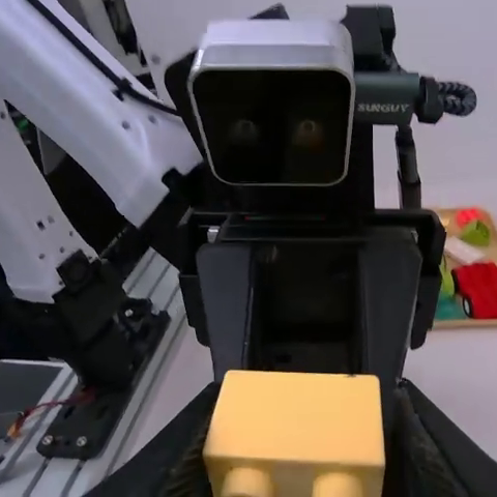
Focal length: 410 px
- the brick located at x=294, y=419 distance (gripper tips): 2.1 centimeters
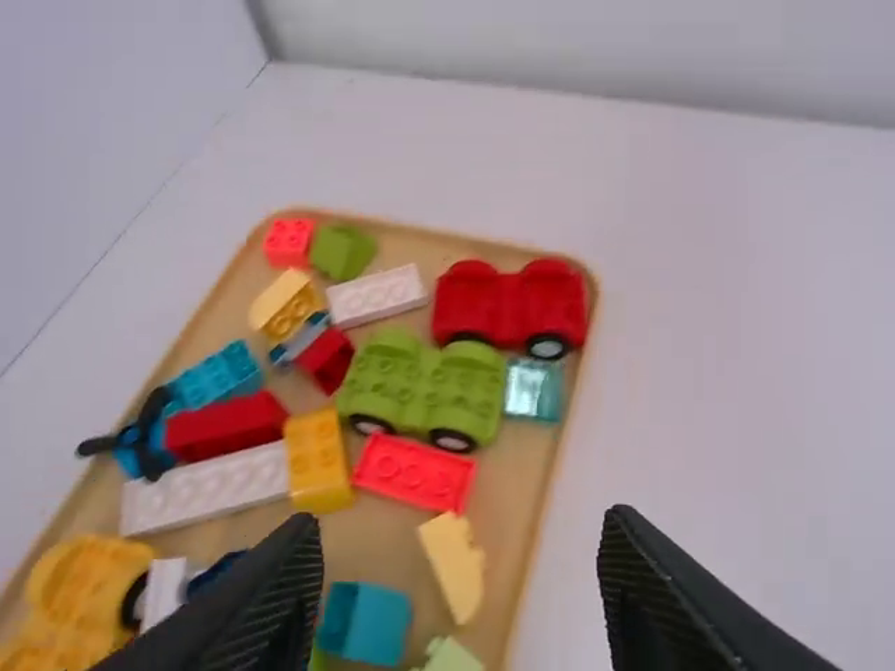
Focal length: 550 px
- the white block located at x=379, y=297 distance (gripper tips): 28.7 centimeters
